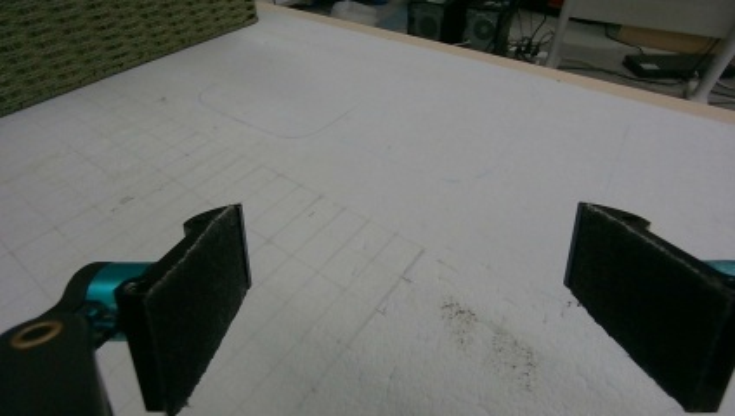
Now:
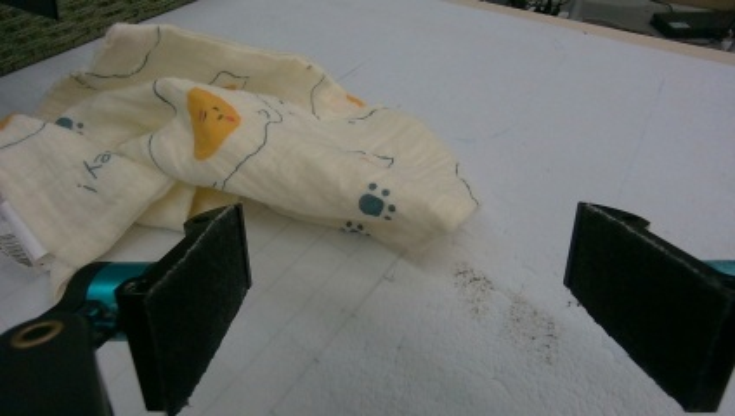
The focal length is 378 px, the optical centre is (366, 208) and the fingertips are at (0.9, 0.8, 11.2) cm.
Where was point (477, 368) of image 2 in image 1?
[463, 395]
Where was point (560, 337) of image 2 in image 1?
[538, 365]
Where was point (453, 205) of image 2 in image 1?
[439, 242]
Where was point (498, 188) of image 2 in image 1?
[481, 225]
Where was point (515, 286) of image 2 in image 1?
[497, 318]
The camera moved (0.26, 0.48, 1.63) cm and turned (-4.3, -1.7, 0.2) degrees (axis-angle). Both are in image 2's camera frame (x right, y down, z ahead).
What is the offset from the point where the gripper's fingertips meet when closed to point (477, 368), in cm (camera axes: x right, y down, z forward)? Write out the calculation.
In image 1: (463, 395)
Lens distortion: small
Corrected for the turn = (463, 395) rotated by (4.3, 1.7, -0.2) degrees = (472, 362)
Disparity in y = 362 − 368 = -6 px, too small to triangulate
Depth by eye ≈ 14.5 cm
Right of the camera = (x − centre x) × depth ÷ focal length = (477 − 366) × 14.5 ÷ 378 = 4.3 cm
Down from the camera = (y − centre y) × depth ÷ focal length = (368 − 208) × 14.5 ÷ 378 = 6.1 cm
From the fingertips = (right, down, depth) − fingertips = (4.3, 6.1, 14.5) − (0.9, 0.8, 11.2) = (3.4, 5.3, 3.3) cm
Would closing now pinch that exact spot? no
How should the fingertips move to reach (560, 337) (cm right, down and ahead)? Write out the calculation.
In image 1: (538, 365)
Lens distortion: small
Corrected for the turn = (538, 365) rotated by (4.3, 1.7, -0.2) degrees = (547, 334)
Disparity in x = 547 − 560 = -13 px
Pixels from centre = 547 − 366 = 181 px
Depth = (focal length × move right − pixels from centre × move ahead) ÷ disparity = (378 × 0.26 − 181 × 1.63) ÷ (-13) = (98.28 − 295.03) ÷ (-13) = -196.75 ÷ (-13) = 15.1 cm
Right of the camera = (x − centre x) × depth ÷ focal length = (560 − 366) × 15.1 ÷ 378 = 7.7 cm
Down from the camera = (y − centre y) × depth ÷ focal length = (337 − 208) × 15.1 ÷ 378 = 5.2 cm
From the fingertips = (right, down, depth) − fingertips = (7.7, 5.2, 15.1) − (0.9, 0.8, 11.2) = (6.8, 4.4, 3.9) cm
Would closing now pinch that exact spot? no
